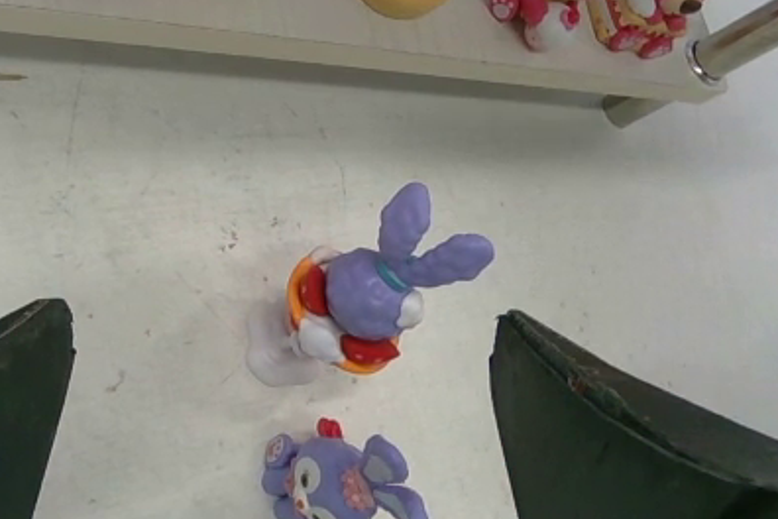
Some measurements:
The vertical direction in the picture that takes the purple bunny near (329, 482) to the lilac bunny near (372, 286) is up.
The correct sideways move for the gripper to avoid the lilac bunny near (372, 286) is to the left.
On the horizontal axis of the image, the gripper is positioned relative to the purple bunny near (329, 482) on the left.
